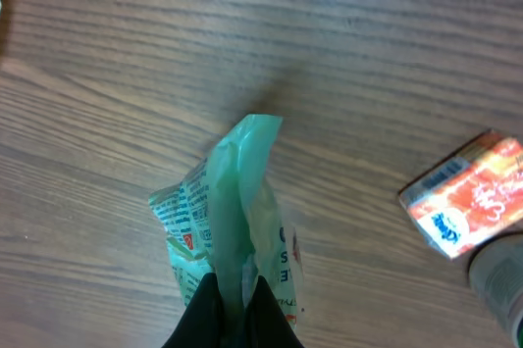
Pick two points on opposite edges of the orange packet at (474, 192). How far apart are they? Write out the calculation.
Real size ≈ 5.5 cm
Opposite edges: (451, 157), (499, 229)
Apparent size = √((499 − 451)² + (229 − 157)²) = 87 px
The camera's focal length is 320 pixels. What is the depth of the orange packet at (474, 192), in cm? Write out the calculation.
Distance from the camera = focal length × real size ÷ apparent size = 320 × 5.5 ÷ 87 = 20.2 cm
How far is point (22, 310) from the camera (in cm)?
33.8
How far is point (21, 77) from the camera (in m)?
0.236
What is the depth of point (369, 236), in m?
0.251
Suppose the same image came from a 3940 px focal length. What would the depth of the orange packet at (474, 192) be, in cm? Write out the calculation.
Distance from the camera = focal length × real size ÷ apparent size = 3940 × 5.5 ÷ 87 = 249.1 cm
